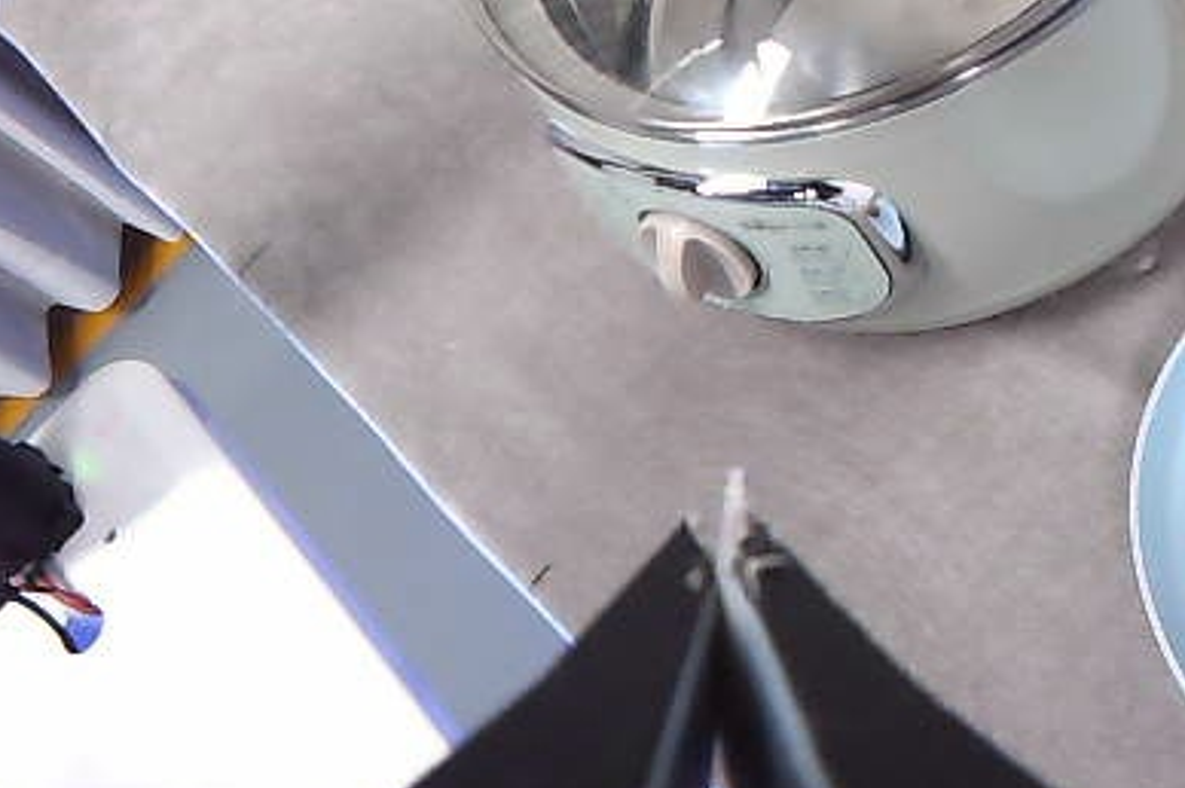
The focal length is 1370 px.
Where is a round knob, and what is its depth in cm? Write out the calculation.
Location: (703, 261)
Endpoints: (639, 239), (755, 286)
Apparent span = sqrt((755 - 639)^2 + (286 - 239)^2) = 125 px
Actual span ≈ 4.0 cm
Depth = focal length * actual span / apparent span = 1370 * 4.0 / 125 = 43.8 cm
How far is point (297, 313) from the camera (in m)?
0.572
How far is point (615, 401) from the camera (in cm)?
49.7
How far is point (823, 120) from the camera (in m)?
0.361
